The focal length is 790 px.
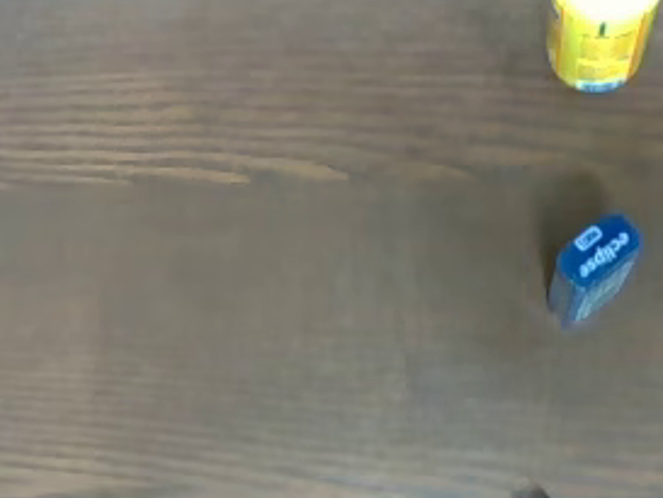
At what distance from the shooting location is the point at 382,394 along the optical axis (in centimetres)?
42.6

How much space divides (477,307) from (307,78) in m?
0.18

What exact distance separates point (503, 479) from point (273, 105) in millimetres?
265

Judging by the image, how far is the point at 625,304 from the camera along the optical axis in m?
0.41

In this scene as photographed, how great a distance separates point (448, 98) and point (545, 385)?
0.18m

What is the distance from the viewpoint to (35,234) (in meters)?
0.51

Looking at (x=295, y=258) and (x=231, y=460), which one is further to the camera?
(x=295, y=258)

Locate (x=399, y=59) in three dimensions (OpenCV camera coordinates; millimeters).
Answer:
(43, -117, 496)

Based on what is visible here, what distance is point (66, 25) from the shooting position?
1.830 ft

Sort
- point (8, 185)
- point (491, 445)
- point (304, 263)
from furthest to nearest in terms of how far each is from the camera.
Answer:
point (8, 185) → point (304, 263) → point (491, 445)

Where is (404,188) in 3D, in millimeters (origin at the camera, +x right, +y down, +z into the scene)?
(44, -35, 465)

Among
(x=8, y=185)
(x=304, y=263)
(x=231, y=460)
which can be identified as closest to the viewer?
(x=231, y=460)

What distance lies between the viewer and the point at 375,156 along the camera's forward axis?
18.74 inches

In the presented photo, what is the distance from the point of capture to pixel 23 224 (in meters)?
0.51

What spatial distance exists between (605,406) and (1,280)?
0.36 meters

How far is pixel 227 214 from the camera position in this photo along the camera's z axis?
1.586 feet

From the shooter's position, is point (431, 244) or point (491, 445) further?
point (431, 244)

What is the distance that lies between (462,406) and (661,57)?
0.24m

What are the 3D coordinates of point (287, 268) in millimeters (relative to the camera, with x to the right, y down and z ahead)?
(-24, 12, 463)

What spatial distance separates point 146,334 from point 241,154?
0.12 metres

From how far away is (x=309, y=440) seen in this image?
426mm

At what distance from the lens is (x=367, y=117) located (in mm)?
486

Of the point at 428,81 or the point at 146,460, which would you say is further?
the point at 428,81
